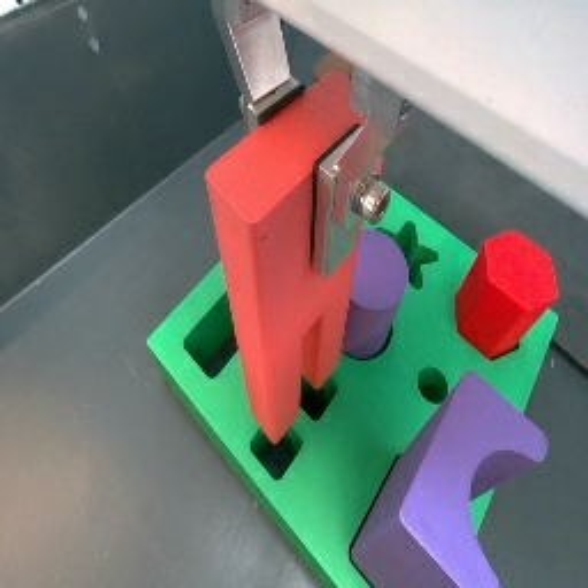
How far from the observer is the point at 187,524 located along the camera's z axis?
10.13 inches

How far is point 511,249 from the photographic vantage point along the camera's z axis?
245 millimetres

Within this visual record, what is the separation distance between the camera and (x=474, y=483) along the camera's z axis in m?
0.166

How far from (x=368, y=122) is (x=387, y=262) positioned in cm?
13.5

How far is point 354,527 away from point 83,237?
324 millimetres

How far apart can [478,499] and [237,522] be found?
16.3cm

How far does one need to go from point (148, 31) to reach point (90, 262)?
0.582 feet

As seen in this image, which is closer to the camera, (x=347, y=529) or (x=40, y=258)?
(x=347, y=529)

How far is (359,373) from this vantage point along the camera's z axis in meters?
0.258

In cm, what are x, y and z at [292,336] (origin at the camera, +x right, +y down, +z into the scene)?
(0.3, 1.5, 16.7)

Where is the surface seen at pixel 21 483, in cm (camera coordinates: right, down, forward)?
(-19.8, 10.6, 26.5)

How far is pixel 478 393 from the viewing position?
0.479 feet

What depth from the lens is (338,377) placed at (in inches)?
10.06

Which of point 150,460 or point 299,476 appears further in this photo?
point 150,460

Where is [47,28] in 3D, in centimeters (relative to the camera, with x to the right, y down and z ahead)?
(-19.4, -16.1, 28.7)

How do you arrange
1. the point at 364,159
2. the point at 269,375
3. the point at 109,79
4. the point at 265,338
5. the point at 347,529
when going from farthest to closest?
the point at 109,79 > the point at 347,529 > the point at 269,375 > the point at 265,338 > the point at 364,159

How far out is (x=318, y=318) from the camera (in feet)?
0.589

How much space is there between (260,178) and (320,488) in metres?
0.165

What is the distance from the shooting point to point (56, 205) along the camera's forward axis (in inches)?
13.12

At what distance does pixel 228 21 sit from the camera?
112mm

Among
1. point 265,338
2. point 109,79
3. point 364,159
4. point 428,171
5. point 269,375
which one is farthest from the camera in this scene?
point 428,171

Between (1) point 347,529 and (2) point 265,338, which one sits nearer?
(2) point 265,338

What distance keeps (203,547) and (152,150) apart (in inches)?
11.65
